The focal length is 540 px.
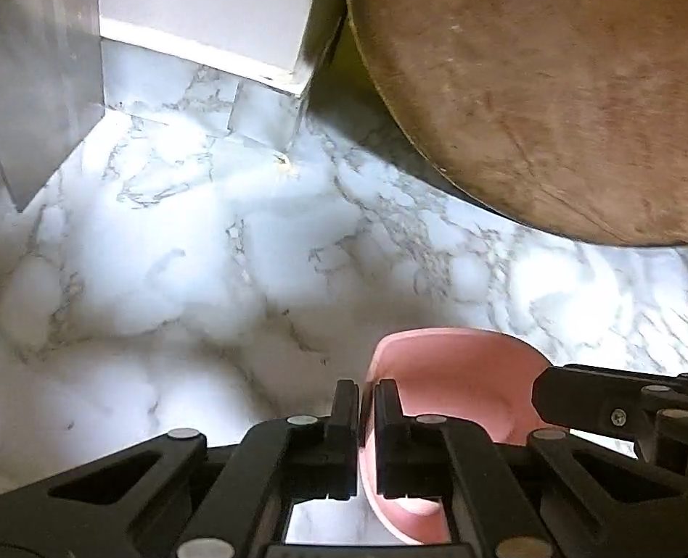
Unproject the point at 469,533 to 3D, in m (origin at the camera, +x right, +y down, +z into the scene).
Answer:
(0.017, 0.036, 0.068)

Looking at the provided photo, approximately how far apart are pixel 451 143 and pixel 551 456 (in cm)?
24.0

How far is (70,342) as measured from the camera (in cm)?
23.8

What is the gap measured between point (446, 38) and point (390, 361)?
6.28 inches

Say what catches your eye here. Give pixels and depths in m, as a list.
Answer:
- marble table (140,274): 0.267 m
- pink bowl (448,390): 0.182 m
- round wooden board (648,6): 0.197 m

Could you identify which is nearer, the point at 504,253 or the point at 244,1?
the point at 244,1

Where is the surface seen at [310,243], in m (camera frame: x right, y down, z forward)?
(-0.019, -0.020, 0.304)

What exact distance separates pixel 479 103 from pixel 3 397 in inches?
11.04

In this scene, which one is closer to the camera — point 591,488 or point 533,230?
point 591,488

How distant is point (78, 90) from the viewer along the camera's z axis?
270 mm

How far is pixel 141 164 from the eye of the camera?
0.987ft

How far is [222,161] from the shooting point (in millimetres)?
317

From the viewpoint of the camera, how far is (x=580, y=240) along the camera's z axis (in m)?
0.359

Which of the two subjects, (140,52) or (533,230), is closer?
(140,52)

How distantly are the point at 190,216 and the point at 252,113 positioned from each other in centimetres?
7.0

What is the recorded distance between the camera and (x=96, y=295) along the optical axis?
25.4 cm

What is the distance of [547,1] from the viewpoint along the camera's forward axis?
8.22 inches

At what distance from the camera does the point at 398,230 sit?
1.065 feet
